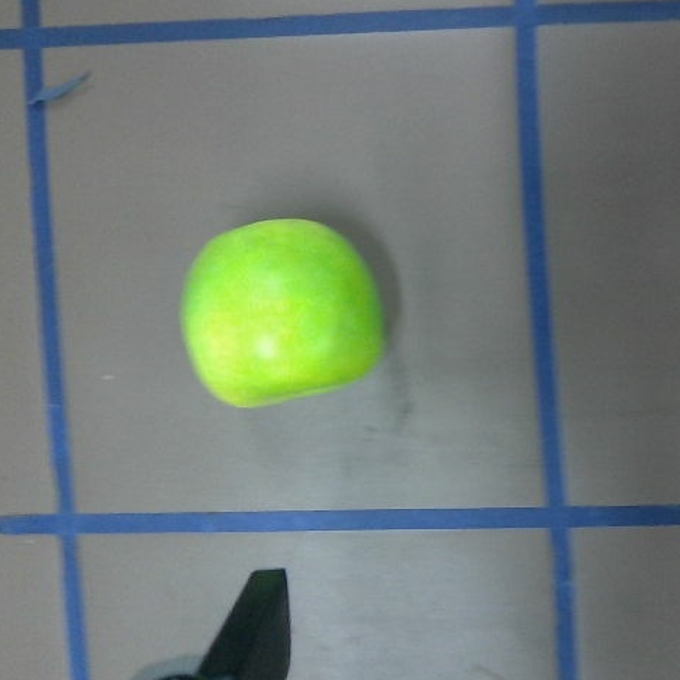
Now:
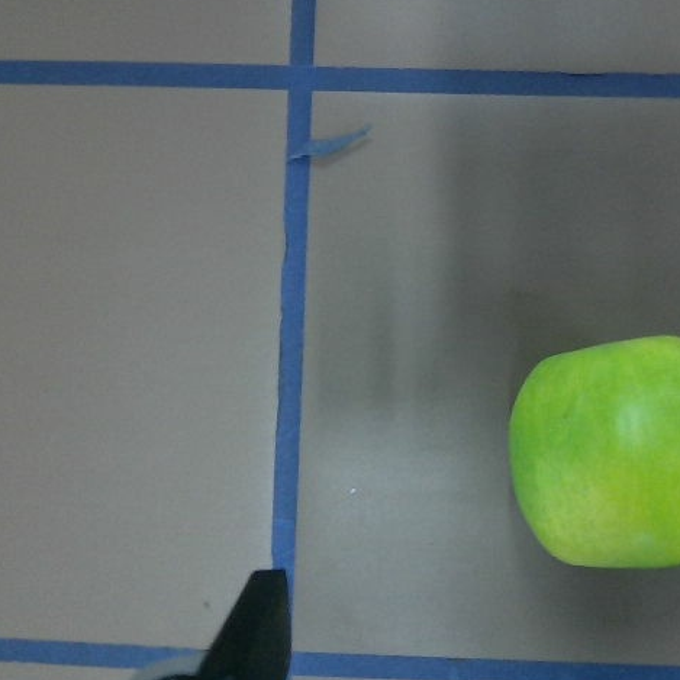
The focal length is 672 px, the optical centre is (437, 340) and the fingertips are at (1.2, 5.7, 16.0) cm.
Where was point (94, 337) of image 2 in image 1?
out of view
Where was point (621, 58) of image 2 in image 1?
[293, 3]
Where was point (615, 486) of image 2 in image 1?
[219, 327]
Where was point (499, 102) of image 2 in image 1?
[197, 46]
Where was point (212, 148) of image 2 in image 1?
out of view
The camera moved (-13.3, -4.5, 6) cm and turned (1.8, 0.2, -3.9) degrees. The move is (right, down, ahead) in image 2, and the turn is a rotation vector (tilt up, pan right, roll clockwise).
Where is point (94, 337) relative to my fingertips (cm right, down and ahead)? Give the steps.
Same point in image 1: out of view, so can't triangulate
Depth ≈ 27.5 cm
Right of the camera = (x - centre x) * depth / focal length = (94 - 437) * 27.5 / 672 = -14.0 cm
Down from the camera = (y - centre y) * depth / focal length = (337 - 340) * 27.5 / 672 = -0.1 cm
From the fingertips = (right, down, depth) - fingertips = (-14.0, -0.1, 27.5) - (1.2, 5.7, 16.0) = (-15.2, -5.8, 11.5) cm
Is that point where the fingertips would close? no
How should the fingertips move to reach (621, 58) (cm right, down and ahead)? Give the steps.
Same point in image 1: (293, 3)
Lens distortion: small
Without the rotation = (293, 3) rotated by (-1.8, -0.2, 3.9) degrees = (315, 20)
Parallax in x = 315 - 621 = -306 px
Pixels from centre = 315 - 437 = -122 px
Depth = (focal length * move right - pixels from centre * move ahead) / parallax = (672 * (-13.3) - (-122) * 6) / (-306) = (-8937.6 - (-732)) / (-306) = -8205.6 / (-306) = 26.8 cm
Right of the camera = (x - centre x) * depth / focal length = (621 - 437) * 26.8 / 672 = 7.3 cm
Down from the camera = (y - centre y) * depth / focal length = (58 - 340) * 26.8 / 672 = -11.2 cm
From the fingertips = (right, down, depth) - fingertips = (7.3, -11.2, 26.8) - (1.2, 5.7, 16.0) = (6.1, -16.9, 10.8) cm
Is that point where the fingertips would close? no
